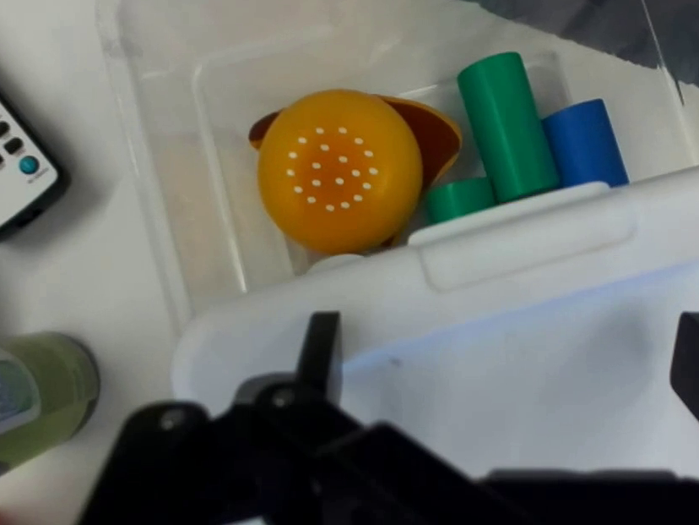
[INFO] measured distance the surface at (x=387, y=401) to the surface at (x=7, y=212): 18.6cm
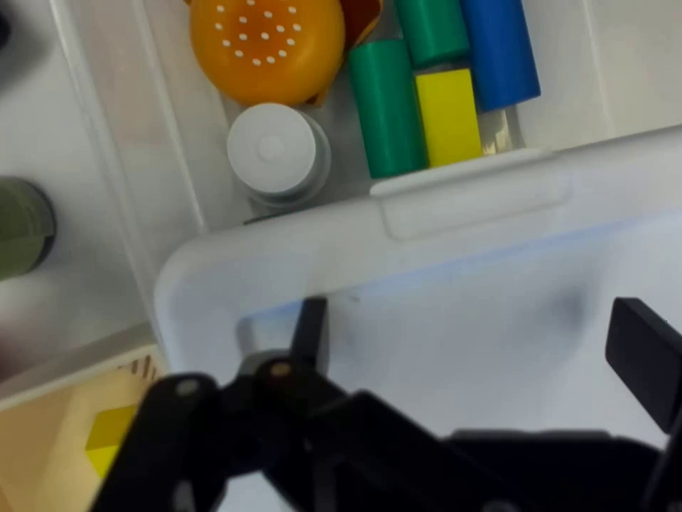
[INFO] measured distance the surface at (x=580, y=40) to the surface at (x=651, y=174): 14.1cm
